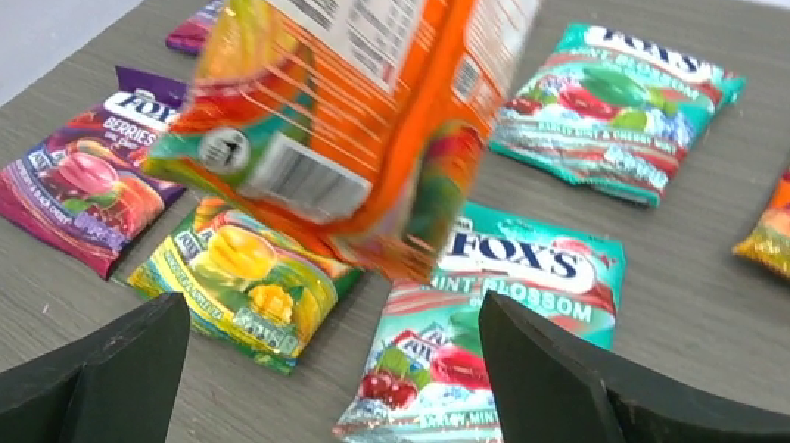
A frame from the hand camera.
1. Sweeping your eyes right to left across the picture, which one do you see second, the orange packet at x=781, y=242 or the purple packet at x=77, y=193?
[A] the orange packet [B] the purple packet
[B]
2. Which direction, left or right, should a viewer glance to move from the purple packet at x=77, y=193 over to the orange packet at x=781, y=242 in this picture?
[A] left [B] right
[B]
